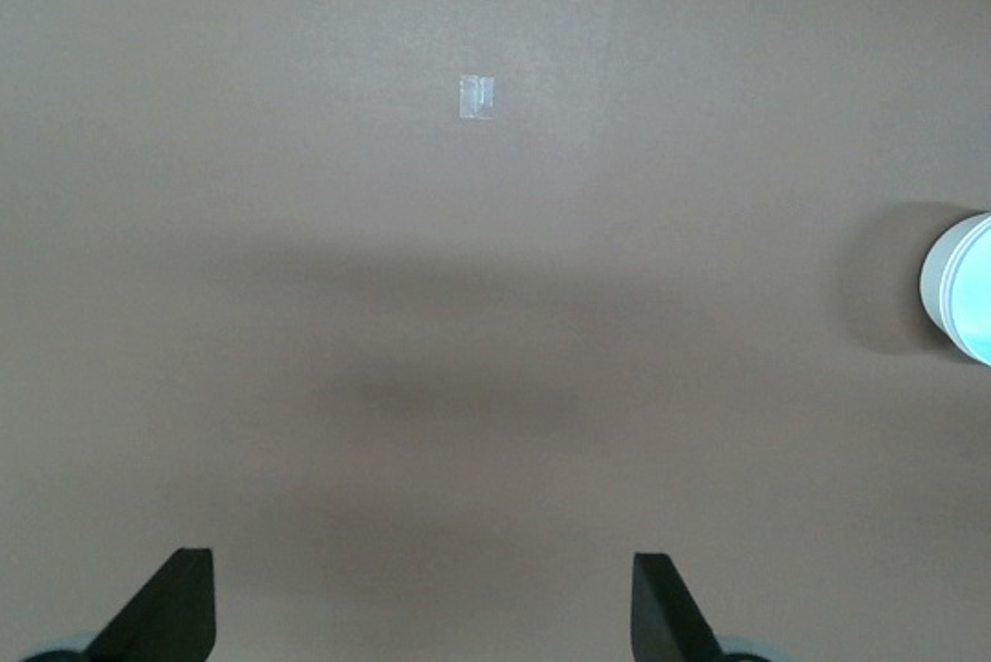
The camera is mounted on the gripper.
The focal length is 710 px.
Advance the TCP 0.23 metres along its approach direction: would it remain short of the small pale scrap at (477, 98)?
yes
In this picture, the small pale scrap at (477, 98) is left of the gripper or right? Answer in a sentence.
The small pale scrap at (477, 98) is positioned to the gripper's right.
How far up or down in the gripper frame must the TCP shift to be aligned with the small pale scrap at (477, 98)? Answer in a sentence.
In the wrist view, the vertical jog that puts the tool tip in line with the small pale scrap at (477, 98) is 0.175 metres up.
